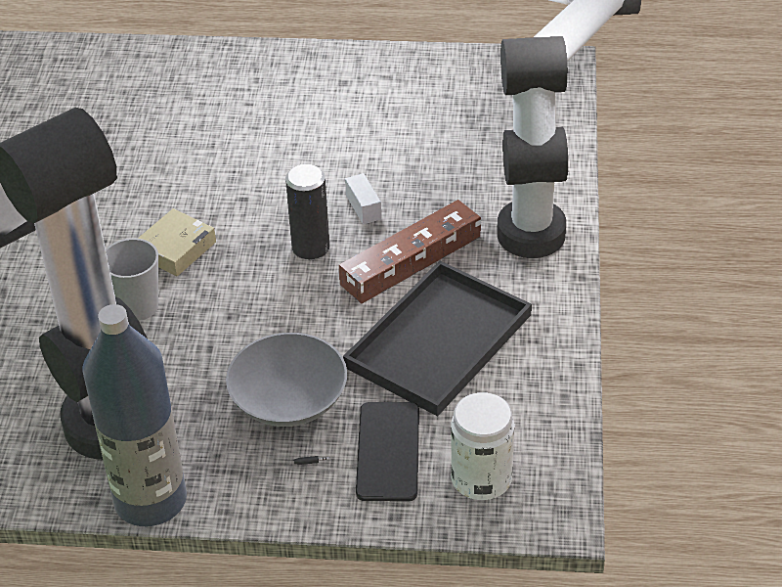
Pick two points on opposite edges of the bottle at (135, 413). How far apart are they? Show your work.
Actual size ≈ 8.6 cm
Opposite edges: (95, 422), (171, 407)
Apparent size = √((171 − 95)² + (422 − 407)²) = 77 px
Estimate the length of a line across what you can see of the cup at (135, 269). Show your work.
Actual size ≈ 10.8 cm
Opposite edges: (129, 239), (145, 318)
Apparent size = √((145 − 129)² + (318 − 239)²) = 81 px
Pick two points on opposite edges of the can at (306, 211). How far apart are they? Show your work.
Actual size ≈ 5.1 cm
Opposite edges: (289, 213), (327, 210)
Apparent size = √((327 − 289)² + (213 − 210)²) = 38 px
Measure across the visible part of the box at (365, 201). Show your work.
Actual size ≈ 7.4 cm
Opposite edges: (351, 177), (376, 220)
Apparent size = √((376 − 351)² + (220 − 177)²) = 50 px
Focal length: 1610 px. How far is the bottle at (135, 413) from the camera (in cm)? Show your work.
Depth = focal length × actual size ÷ apparent size = 1610 × 8.6 ÷ 77 = 179.8 cm
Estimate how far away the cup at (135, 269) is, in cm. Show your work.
Depth = focal length × actual size ÷ apparent size = 1610 × 10.8 ÷ 81 = 214.7 cm
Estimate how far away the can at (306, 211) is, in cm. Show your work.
Depth = focal length × actual size ÷ apparent size = 1610 × 5.1 ÷ 38 = 216.1 cm
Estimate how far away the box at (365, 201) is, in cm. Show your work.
Depth = focal length × actual size ÷ apparent size = 1610 × 7.4 ÷ 50 = 238.3 cm
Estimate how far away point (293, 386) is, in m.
2.048
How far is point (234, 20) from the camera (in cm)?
408.2
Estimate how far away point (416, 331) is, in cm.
211.5
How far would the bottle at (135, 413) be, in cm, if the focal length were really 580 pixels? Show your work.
Depth = focal length × actual size ÷ apparent size = 580 × 8.6 ÷ 77 = 64.8 cm
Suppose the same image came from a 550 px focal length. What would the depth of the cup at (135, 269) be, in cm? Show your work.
Depth = focal length × actual size ÷ apparent size = 550 × 10.8 ÷ 81 = 73.3 cm
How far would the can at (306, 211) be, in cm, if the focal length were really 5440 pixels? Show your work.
Depth = focal length × actual size ÷ apparent size = 5440 × 5.1 ÷ 38 = 730.1 cm
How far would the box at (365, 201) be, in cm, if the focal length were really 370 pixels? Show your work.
Depth = focal length × actual size ÷ apparent size = 370 × 7.4 ÷ 50 = 54.8 cm
